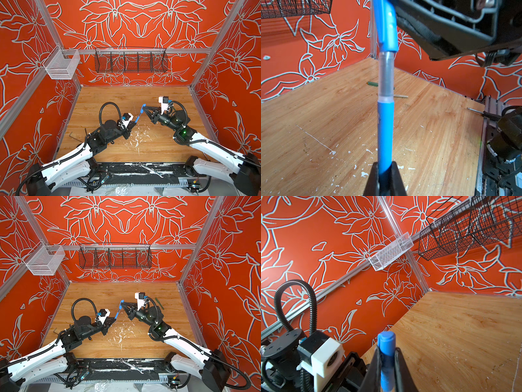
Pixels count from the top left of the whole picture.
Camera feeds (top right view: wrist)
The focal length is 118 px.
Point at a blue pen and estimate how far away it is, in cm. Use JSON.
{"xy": [385, 130], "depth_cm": 8.3}
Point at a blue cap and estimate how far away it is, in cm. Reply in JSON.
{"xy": [387, 27], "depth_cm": 7.3}
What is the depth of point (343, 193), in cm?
27.1
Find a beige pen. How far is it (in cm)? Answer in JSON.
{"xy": [400, 96], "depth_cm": 53.2}
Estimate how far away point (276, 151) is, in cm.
33.0
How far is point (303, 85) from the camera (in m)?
0.565
